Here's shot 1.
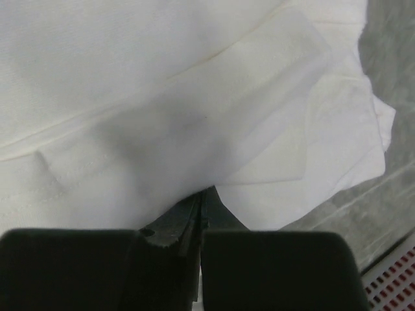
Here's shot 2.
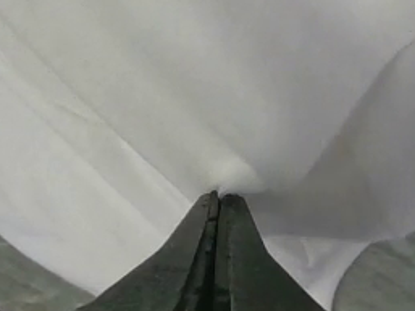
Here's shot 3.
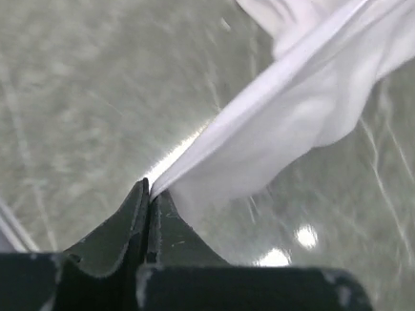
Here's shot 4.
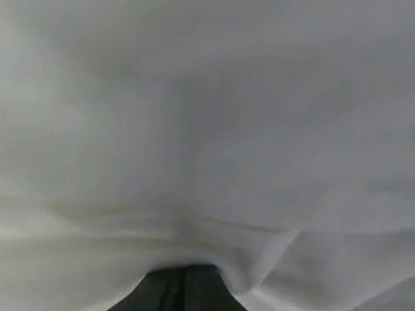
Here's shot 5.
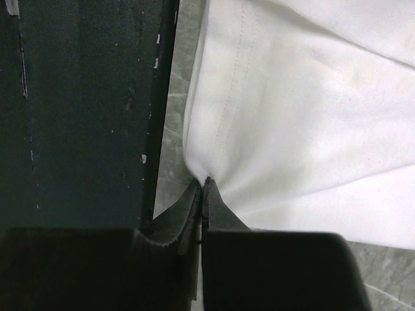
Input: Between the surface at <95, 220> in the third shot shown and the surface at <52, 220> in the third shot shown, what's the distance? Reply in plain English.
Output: Somewhere around 0.051 metres.
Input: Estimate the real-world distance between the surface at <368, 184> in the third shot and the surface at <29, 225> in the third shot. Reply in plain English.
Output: Straight line: 0.374 metres.
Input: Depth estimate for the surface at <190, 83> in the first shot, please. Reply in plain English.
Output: Its depth is about 0.116 metres.
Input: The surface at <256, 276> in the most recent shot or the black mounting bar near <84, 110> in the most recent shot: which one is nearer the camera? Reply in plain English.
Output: The surface at <256, 276> in the most recent shot is nearer.
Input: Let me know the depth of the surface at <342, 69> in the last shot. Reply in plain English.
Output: It's roughly 0.128 metres from the lens.
